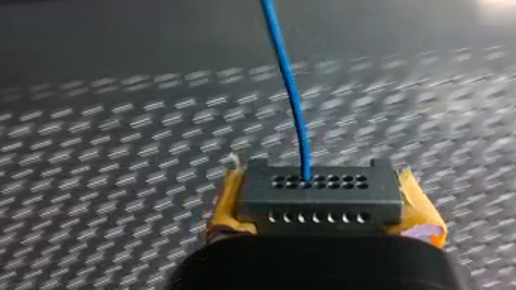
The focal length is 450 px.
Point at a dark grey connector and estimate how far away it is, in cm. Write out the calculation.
Pixel: (321, 190)
Opposite edges: (238, 196), (400, 196)
Size in pixels = 400 - 238 = 162 px
True size ~ 4.1 cm
Depth = focal length * true size / size in pixels = 450 * 4.1 / 162 = 11.4 cm
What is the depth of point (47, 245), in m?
0.32
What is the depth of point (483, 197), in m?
0.30
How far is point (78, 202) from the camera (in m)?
0.31
